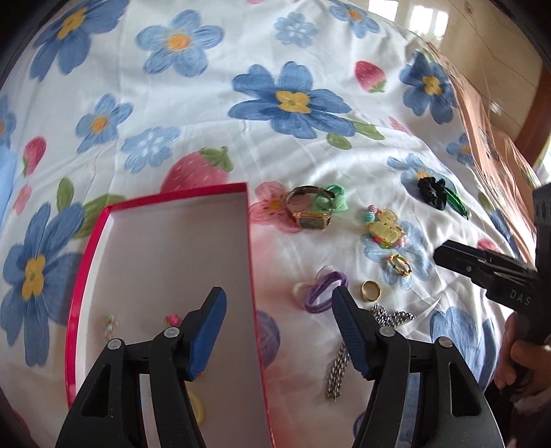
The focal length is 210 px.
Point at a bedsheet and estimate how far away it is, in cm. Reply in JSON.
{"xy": [125, 100], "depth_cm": 28.1}
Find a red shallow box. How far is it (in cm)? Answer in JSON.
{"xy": [155, 254], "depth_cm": 21.0}
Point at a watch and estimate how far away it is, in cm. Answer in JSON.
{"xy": [307, 220], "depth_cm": 23.9}
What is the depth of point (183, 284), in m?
0.19
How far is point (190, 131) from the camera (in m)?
0.32
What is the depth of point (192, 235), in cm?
22.5
